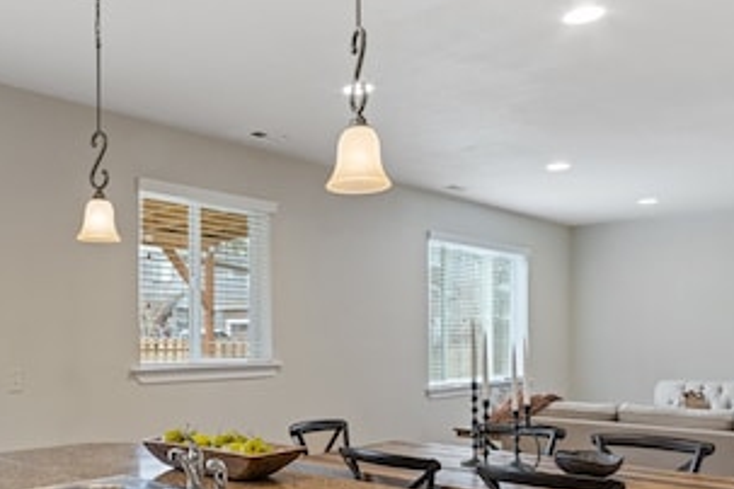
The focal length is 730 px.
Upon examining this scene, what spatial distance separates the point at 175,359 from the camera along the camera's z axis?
4.69m

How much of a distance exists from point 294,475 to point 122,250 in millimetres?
2472

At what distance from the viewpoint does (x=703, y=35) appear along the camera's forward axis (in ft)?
12.8

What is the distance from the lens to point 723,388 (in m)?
7.81

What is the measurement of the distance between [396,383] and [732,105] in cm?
310

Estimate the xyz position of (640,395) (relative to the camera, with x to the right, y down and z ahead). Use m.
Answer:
(3.09, 1.83, 9.26)

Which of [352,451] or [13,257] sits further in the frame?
[13,257]

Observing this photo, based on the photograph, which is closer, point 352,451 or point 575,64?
point 352,451

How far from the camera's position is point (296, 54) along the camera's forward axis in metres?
3.78

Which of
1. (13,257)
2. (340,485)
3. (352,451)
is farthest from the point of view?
(13,257)

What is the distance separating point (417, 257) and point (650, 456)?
2.68 meters

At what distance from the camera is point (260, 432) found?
5.15m

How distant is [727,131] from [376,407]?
3.13 m

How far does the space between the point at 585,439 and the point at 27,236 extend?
3.62 metres

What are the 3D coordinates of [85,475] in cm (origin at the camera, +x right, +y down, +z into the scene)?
(-92, 75, 220)

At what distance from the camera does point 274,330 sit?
535cm

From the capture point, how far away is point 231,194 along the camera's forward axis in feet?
16.9

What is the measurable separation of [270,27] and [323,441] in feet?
11.0

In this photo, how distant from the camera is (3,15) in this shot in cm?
306

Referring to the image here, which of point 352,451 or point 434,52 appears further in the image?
point 434,52

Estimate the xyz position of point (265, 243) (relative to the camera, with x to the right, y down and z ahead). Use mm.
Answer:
(-771, -3, 5424)

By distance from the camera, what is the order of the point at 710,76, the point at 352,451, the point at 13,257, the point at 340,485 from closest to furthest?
the point at 340,485 < the point at 352,451 < the point at 13,257 < the point at 710,76

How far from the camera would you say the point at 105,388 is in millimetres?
4092
